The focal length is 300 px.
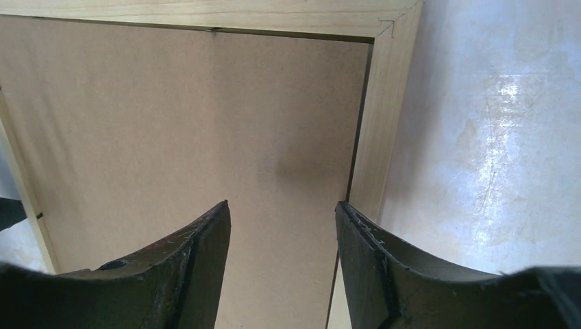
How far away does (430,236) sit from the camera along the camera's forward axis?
0.511ft

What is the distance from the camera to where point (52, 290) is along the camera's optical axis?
1.59 inches

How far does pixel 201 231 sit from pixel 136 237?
0.184 metres

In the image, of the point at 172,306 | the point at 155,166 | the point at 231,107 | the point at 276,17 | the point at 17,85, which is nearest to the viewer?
the point at 172,306

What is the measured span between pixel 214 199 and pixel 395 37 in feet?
0.474

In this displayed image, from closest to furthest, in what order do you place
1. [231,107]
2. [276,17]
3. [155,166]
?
[276,17], [231,107], [155,166]

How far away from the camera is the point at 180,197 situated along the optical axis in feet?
0.698

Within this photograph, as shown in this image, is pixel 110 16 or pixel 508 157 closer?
pixel 508 157

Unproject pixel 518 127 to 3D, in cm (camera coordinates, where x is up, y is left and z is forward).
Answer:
(1.7, -9.6, 12.3)

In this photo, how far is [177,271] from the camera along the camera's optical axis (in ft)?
0.254

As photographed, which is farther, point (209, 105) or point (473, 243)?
point (209, 105)

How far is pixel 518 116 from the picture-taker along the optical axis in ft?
0.401

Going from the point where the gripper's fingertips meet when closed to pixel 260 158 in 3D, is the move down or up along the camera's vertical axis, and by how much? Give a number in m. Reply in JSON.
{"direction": "up", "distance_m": 0.025}

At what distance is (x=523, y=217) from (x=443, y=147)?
4.8cm

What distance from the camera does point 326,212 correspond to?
17.1cm

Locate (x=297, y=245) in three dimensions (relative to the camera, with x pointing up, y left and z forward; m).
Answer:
(-0.049, -0.004, 0.187)

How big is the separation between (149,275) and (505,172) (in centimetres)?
14.5

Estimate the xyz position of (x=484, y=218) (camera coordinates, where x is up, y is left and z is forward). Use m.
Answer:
(-0.025, -0.093, 0.142)

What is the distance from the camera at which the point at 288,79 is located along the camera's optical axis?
15.2 centimetres

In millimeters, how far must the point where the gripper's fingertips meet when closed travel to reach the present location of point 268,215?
40

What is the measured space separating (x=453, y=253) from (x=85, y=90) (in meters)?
0.262

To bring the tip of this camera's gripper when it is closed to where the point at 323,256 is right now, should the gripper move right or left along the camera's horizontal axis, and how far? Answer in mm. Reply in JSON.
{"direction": "right", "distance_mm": 24}

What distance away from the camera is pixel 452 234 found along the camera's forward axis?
151mm

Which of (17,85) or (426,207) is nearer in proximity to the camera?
(426,207)

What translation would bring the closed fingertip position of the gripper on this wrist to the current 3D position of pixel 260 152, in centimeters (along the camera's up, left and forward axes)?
(2.9, 1.4, 2.4)

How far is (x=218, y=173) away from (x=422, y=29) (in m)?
0.137

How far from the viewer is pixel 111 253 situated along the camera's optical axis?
10.86 inches
